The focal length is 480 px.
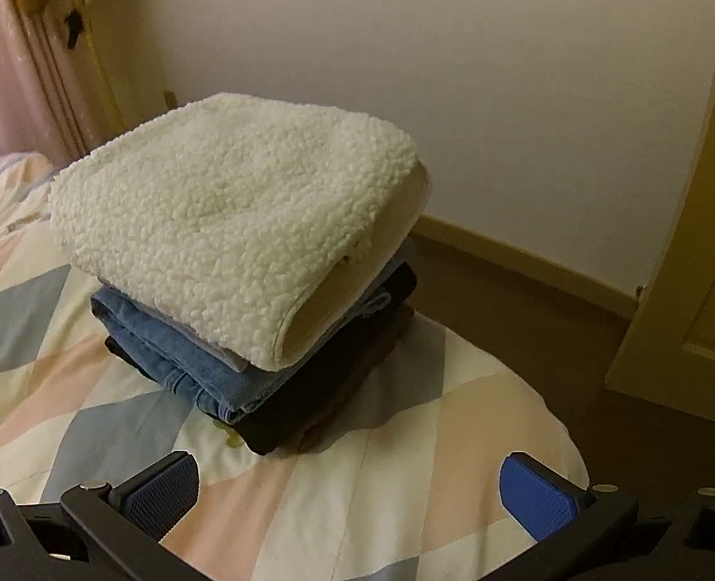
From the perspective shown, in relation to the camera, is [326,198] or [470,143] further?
[470,143]

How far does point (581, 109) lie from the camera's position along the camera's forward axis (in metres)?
0.992

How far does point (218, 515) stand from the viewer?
338 millimetres

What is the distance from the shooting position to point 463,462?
344 millimetres

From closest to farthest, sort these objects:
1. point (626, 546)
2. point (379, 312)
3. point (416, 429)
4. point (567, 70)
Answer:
1. point (626, 546)
2. point (416, 429)
3. point (379, 312)
4. point (567, 70)

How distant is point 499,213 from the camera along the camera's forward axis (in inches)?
52.04

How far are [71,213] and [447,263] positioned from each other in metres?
1.215

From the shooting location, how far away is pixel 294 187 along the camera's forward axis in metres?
0.297

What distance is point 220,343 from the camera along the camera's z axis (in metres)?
0.250

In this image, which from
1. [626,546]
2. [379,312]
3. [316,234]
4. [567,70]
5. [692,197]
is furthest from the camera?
[567,70]

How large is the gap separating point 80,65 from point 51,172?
1097 millimetres

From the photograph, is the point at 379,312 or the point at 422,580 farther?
the point at 379,312

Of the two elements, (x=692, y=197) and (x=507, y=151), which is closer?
(x=692, y=197)

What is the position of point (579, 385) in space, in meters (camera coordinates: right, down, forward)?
(0.547, 0.220, 1.075)

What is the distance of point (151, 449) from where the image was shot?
0.379m

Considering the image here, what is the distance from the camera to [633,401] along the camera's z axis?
39.89 inches

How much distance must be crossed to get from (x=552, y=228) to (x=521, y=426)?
100.2 cm

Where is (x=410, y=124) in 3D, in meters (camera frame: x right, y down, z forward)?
(0.151, -0.475, 1.311)

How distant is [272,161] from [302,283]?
0.387 feet

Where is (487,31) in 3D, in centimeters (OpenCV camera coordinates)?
(30.7, -62.9, 100.3)

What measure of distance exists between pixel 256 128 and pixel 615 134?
37.48 inches

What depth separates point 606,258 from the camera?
118.4 centimetres

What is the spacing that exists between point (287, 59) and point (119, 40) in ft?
2.884
